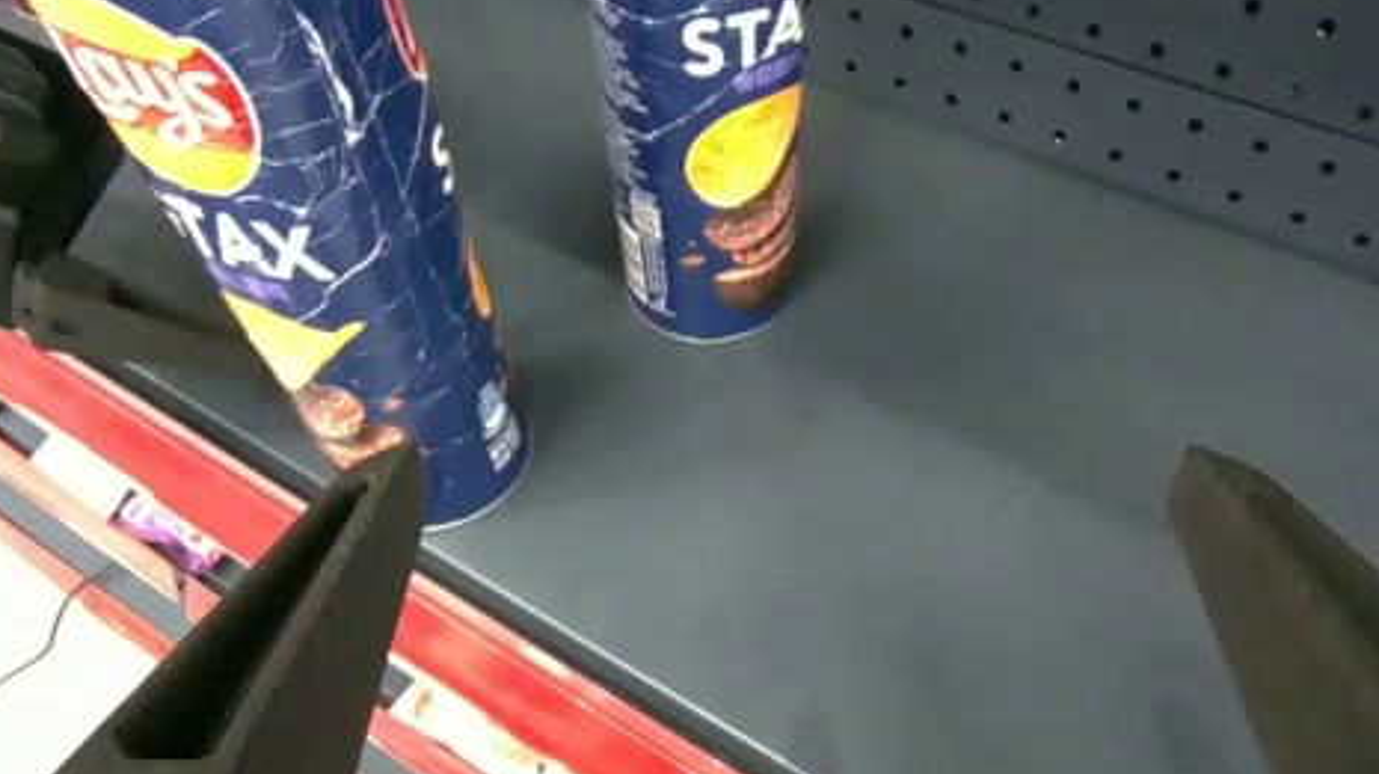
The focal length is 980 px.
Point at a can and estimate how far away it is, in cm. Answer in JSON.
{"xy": [253, 75], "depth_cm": 17.0}
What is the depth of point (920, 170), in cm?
41.4
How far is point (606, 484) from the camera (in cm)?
32.6
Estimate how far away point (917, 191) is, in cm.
40.7
